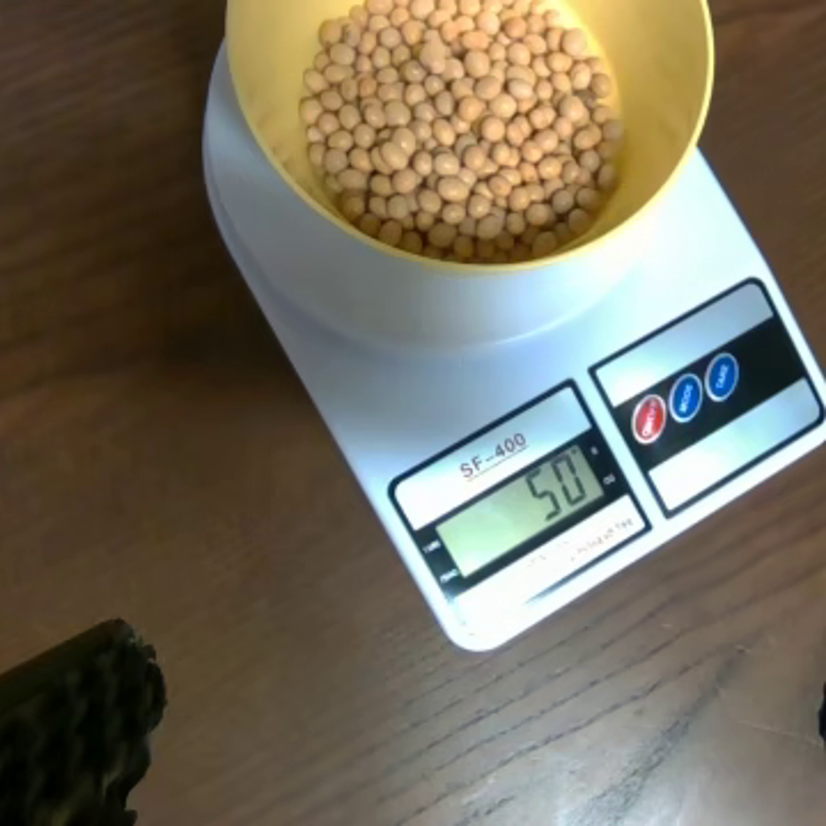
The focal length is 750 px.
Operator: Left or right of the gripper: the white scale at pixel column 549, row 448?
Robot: right
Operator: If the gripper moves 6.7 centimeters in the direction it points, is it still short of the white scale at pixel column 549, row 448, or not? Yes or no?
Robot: yes
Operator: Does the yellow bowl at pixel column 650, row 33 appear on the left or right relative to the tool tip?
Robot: right
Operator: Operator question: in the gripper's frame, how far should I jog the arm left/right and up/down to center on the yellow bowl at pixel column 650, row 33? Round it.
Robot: right by 4 centimeters, up by 8 centimeters
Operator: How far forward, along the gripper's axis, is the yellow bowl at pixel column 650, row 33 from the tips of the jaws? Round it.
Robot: 16 centimeters
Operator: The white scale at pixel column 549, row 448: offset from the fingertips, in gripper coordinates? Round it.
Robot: right by 2 centimeters, down by 4 centimeters, forward by 14 centimeters
